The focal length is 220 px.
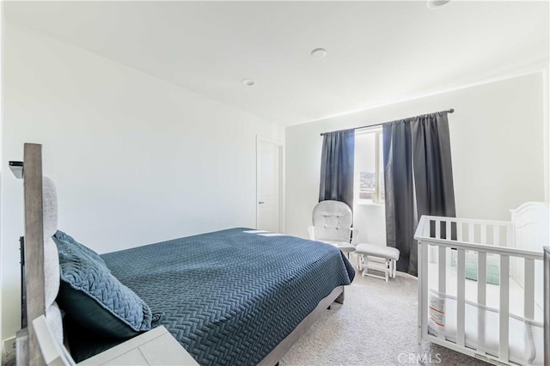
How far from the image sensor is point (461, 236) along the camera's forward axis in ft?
9.00

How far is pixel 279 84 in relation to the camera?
2.81m

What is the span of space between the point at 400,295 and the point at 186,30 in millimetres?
3497

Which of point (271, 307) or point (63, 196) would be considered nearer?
point (271, 307)

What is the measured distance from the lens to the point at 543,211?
1817 millimetres

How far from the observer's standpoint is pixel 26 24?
174cm

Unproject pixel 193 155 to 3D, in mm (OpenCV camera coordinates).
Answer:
(-1099, -378, 2980)

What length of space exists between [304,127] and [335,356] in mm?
3724

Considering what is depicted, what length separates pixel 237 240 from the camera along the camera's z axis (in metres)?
2.49

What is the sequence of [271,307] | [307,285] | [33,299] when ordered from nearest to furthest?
1. [33,299]
2. [271,307]
3. [307,285]

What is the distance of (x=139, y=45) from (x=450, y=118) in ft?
12.1

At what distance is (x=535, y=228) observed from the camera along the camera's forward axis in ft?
6.19

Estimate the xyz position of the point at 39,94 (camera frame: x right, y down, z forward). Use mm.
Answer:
(-1974, -737, 1844)

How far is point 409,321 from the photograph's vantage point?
82.1 inches

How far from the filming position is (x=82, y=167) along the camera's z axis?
2057mm

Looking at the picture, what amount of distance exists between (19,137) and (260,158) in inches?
121

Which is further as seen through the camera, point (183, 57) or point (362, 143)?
point (362, 143)

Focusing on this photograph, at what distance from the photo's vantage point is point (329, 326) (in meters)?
2.02

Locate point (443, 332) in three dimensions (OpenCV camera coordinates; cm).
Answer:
(117, 104, 153)

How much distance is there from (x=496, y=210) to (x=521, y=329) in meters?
1.75

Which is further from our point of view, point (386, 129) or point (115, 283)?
point (386, 129)

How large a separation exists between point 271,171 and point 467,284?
337 centimetres

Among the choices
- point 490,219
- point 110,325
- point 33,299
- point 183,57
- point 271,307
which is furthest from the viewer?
point 490,219
